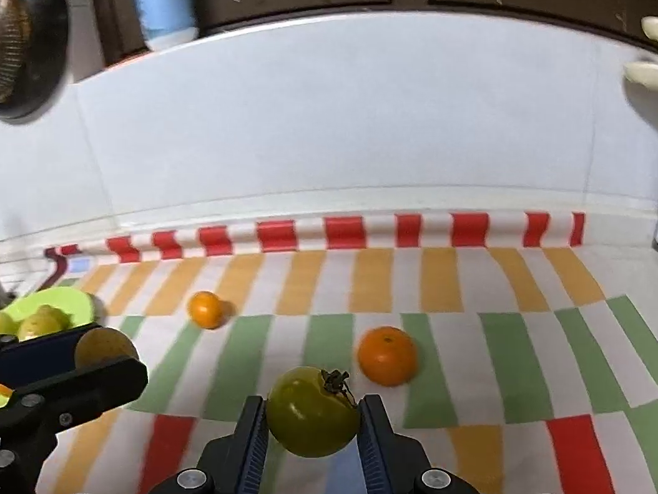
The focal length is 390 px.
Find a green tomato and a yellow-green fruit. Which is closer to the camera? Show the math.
Green tomato: pixel (311, 413), depth ≈ 10.6 cm
Yellow-green fruit: pixel (37, 325), depth ≈ 29.5 cm
Depths: 10.6 < 29.5
Closer to the camera: green tomato
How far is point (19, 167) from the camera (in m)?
0.41
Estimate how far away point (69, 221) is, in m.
0.46
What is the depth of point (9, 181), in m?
0.42
